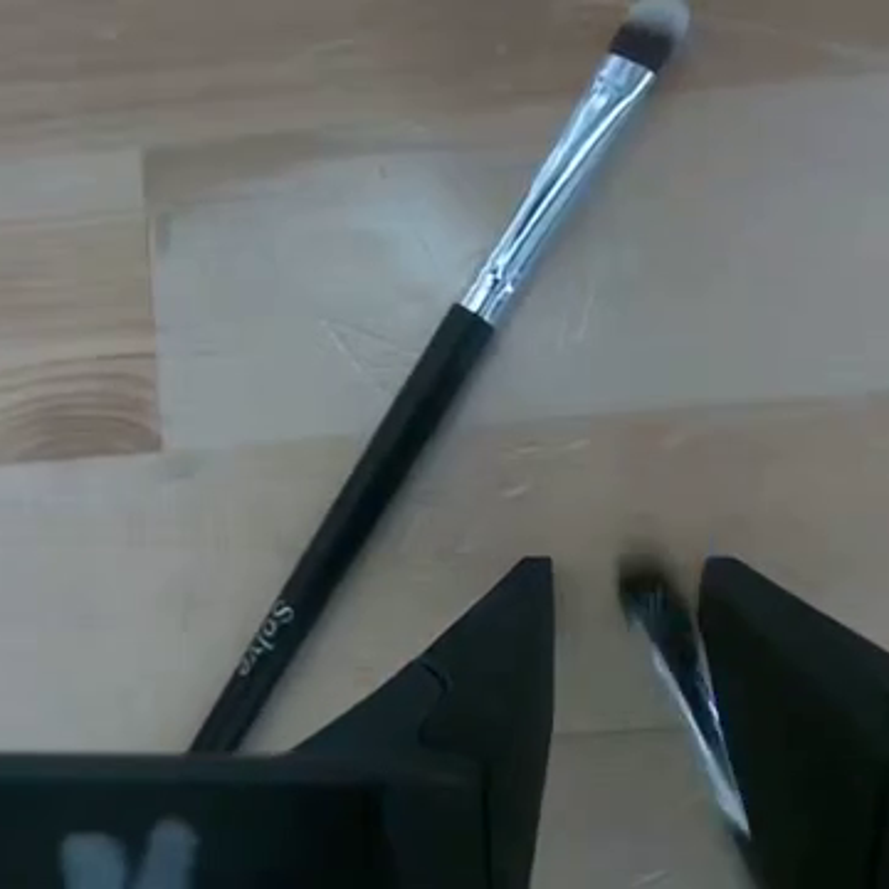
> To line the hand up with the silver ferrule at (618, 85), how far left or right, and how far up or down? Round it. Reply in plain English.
Shift 0 centimetres left and 6 centimetres up.
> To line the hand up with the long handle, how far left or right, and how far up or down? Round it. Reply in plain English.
Shift 2 centimetres left and 3 centimetres up.
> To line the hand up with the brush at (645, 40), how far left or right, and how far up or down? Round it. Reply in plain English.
Shift 0 centimetres right and 7 centimetres up.
